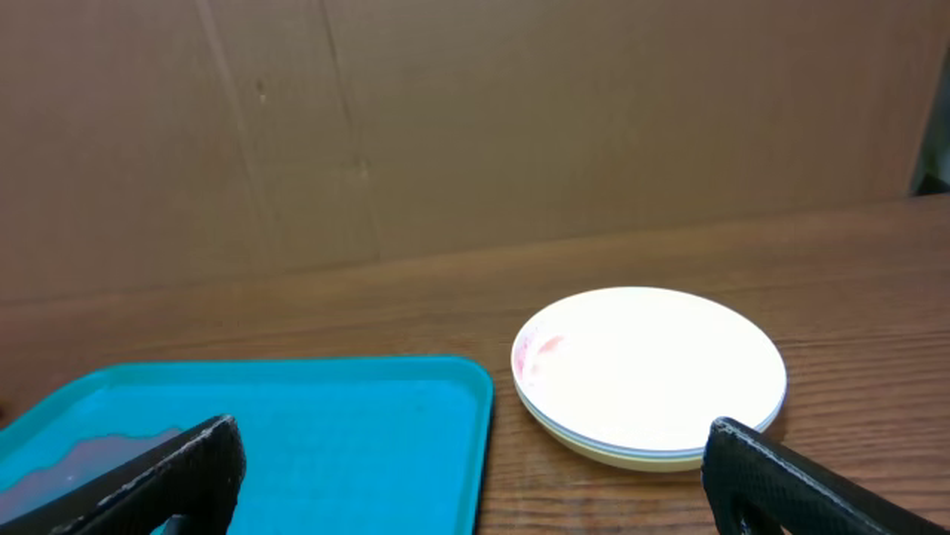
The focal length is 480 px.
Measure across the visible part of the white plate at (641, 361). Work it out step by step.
Real span ~ 17.8 cm
Edge pixels: (514, 372), (784, 372)
Span in pixels = 784 - 514 = 270 px
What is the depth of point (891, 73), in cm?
51.6
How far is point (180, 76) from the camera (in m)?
0.561
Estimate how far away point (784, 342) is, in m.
0.379
